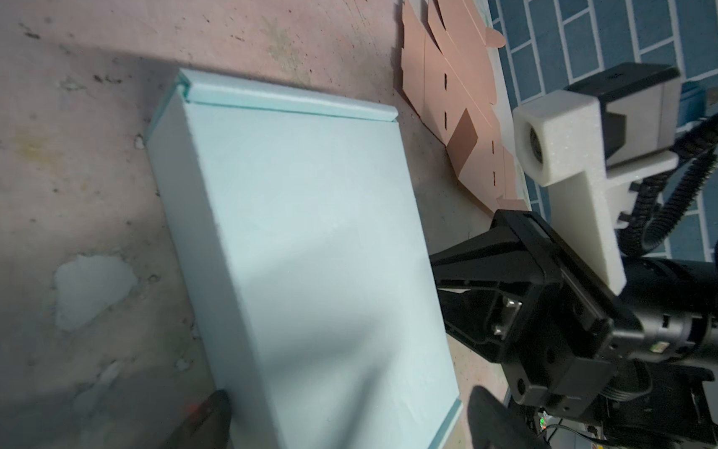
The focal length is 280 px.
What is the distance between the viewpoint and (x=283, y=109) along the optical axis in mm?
97

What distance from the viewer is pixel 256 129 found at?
0.09 metres

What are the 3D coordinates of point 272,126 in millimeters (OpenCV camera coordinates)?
(-29, -29, 92)

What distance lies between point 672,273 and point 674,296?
0.047 feet

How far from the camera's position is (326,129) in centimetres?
11.0

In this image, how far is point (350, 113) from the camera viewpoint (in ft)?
0.40

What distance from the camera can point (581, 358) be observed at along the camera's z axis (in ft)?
0.42

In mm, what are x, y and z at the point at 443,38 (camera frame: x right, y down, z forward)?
(94, -193, 330)

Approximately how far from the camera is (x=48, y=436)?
69 mm

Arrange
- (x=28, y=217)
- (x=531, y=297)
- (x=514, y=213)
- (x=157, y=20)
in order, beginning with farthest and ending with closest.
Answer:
(x=514, y=213) > (x=531, y=297) > (x=157, y=20) > (x=28, y=217)

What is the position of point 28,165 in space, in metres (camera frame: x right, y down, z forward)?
(-0.093, -0.016, 0.076)

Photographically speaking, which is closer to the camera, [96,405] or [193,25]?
[96,405]

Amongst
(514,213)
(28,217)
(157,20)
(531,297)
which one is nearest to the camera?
(28,217)

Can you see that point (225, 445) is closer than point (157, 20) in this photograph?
Yes

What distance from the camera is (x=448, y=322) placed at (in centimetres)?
17.5

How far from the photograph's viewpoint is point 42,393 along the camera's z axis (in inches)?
2.74

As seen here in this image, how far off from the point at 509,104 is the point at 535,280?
0.51 m

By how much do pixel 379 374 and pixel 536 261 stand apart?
99 millimetres

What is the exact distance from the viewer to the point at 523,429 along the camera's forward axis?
0.07 meters

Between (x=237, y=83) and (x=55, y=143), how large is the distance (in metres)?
0.06

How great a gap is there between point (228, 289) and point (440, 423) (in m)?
0.12

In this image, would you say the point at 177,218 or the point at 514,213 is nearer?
the point at 177,218

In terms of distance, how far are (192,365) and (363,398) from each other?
62 millimetres
